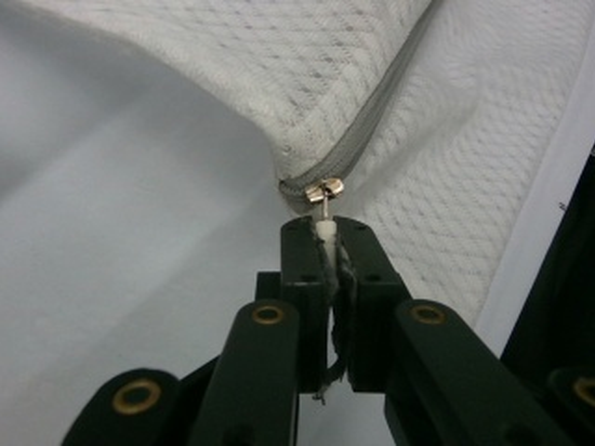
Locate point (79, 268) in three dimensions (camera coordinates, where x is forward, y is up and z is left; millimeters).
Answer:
(120, -14, 66)

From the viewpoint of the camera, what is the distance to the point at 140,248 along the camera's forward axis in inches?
4.95

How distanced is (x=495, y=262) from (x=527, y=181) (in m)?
0.044

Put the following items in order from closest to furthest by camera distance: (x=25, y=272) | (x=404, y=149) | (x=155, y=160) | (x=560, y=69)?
(x=25, y=272) < (x=155, y=160) < (x=404, y=149) < (x=560, y=69)

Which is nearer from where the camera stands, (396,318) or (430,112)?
(396,318)

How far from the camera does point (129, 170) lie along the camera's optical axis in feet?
0.445

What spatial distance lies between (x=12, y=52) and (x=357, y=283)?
0.503 feet

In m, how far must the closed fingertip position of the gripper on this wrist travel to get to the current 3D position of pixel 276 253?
0.026

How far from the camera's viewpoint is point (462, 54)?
0.192m

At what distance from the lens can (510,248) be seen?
0.505ft

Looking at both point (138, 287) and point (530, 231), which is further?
point (530, 231)

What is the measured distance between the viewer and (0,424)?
0.100 meters

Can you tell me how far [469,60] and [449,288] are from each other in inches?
4.55

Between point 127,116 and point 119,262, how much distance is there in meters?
0.056

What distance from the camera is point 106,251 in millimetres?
123

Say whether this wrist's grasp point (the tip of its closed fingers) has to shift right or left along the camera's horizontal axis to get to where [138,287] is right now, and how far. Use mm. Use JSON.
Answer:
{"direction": "left", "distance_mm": 56}

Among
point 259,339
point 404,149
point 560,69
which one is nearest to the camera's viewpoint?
point 259,339

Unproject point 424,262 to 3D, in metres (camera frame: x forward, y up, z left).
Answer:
(0.144, -0.014, -0.045)

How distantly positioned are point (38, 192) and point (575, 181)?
0.208 m

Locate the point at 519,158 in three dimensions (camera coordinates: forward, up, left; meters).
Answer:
(0.174, 0.028, -0.095)

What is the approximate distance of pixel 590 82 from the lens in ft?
0.673

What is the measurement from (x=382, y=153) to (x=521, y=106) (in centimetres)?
8.3

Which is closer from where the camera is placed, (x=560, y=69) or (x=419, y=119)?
(x=419, y=119)

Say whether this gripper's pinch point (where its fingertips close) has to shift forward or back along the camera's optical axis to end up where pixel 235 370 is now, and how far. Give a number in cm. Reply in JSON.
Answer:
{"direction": "back", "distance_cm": 5.6}

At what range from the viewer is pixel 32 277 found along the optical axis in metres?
0.116

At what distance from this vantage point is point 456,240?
15.0 cm

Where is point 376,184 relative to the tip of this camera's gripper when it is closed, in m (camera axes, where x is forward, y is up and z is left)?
(0.039, 0.022, -0.022)
